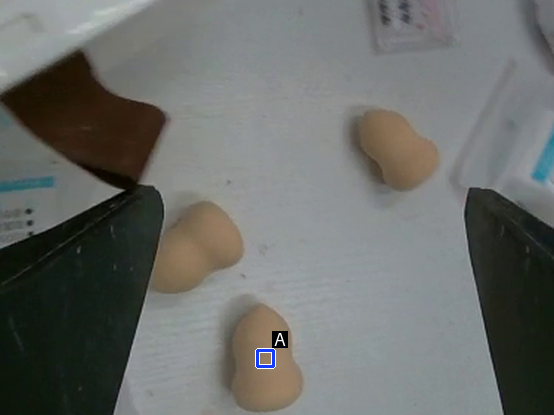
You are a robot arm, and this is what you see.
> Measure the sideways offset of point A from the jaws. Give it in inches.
Should be 1.2 in to the left.
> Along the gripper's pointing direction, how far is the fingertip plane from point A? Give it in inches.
Approximately 0.9 in.
